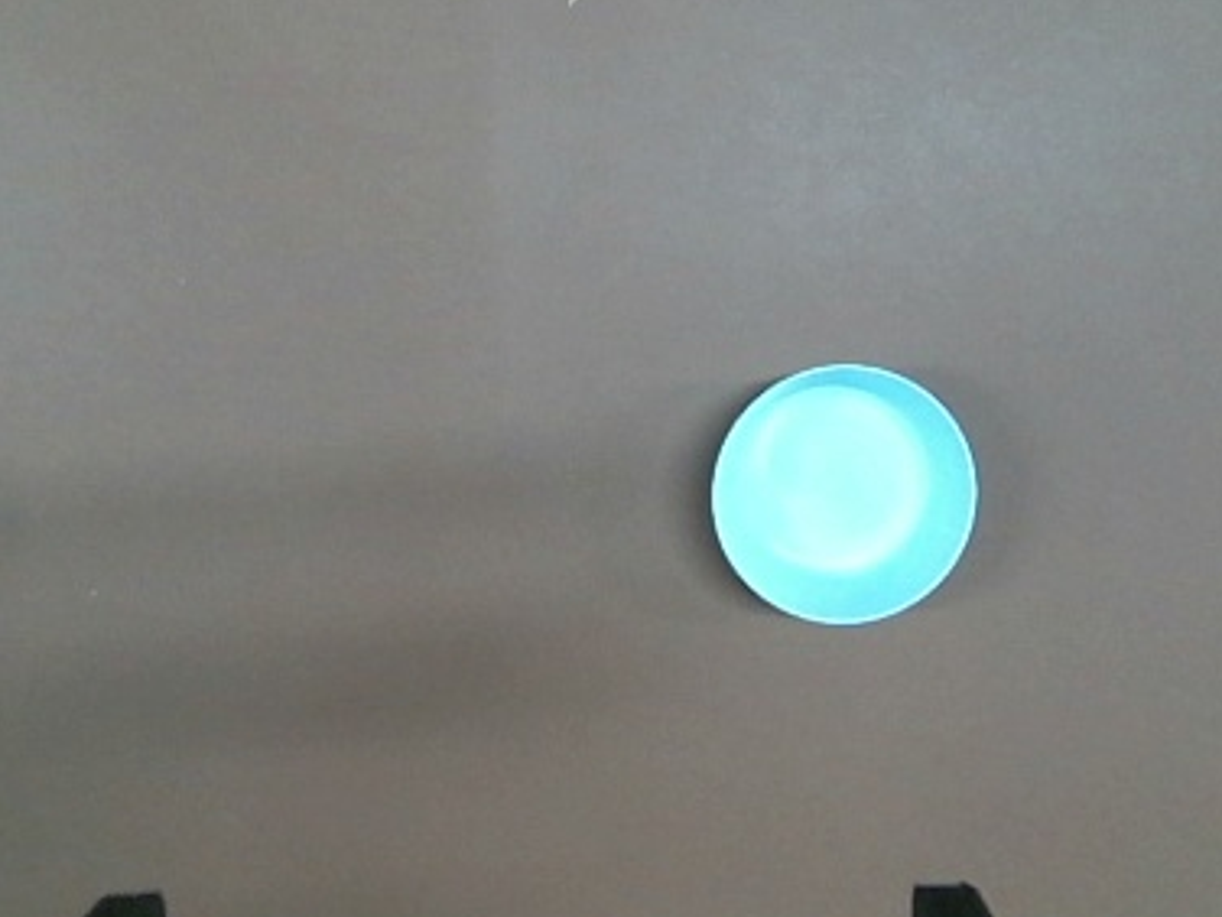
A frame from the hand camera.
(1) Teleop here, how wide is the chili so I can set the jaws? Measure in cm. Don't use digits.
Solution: not found
